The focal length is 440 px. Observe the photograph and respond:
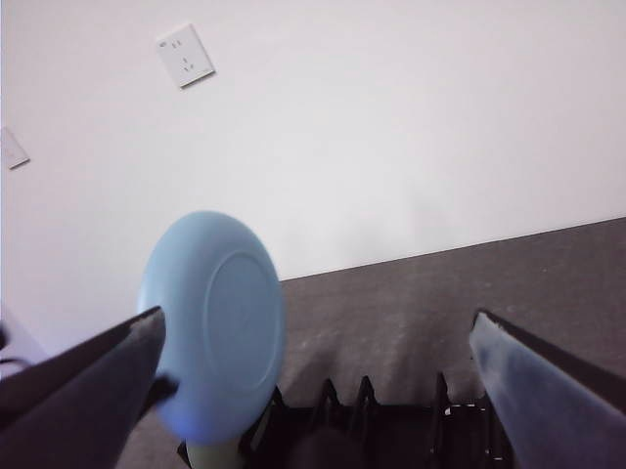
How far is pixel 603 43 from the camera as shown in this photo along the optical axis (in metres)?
0.634

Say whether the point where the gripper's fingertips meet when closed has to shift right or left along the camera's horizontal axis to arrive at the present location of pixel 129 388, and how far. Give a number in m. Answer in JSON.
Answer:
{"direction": "left", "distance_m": 0.041}

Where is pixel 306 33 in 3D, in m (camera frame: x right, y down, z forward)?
(-0.024, -0.334, 0.738)

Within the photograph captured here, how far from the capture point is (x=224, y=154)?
2.983 feet

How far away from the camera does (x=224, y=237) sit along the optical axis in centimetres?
37.0

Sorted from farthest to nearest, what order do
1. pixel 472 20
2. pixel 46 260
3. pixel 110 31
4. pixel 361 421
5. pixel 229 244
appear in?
pixel 46 260, pixel 110 31, pixel 472 20, pixel 361 421, pixel 229 244

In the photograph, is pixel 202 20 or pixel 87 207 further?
pixel 87 207

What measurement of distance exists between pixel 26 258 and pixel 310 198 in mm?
891

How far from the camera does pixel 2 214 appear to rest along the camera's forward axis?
1179 mm

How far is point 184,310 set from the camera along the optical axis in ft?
1.026

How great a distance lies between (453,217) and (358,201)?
0.605ft

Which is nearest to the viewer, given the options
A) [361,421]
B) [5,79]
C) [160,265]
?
[160,265]

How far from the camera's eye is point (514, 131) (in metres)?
0.731

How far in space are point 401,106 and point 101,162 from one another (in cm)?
68.2

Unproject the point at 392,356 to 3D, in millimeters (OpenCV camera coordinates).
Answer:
(111, 190, 681)

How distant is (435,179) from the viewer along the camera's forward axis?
0.812 metres

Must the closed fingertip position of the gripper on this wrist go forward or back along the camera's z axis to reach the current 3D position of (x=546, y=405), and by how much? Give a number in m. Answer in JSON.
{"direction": "back", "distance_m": 0.047}

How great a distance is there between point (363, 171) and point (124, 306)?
816 mm

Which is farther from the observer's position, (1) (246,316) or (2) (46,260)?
(2) (46,260)

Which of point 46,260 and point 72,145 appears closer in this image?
point 72,145

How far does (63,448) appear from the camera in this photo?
7.4cm

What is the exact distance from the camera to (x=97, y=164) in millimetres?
1007

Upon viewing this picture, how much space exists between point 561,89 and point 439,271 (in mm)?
356

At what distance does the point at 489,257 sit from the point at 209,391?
61.2 centimetres

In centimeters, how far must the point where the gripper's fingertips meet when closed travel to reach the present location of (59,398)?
7.3

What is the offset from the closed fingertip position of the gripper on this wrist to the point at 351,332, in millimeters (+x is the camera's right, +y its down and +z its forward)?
(54, 147, 633)

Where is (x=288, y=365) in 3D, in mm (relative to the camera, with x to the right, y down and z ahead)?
(-56, 228, 756)
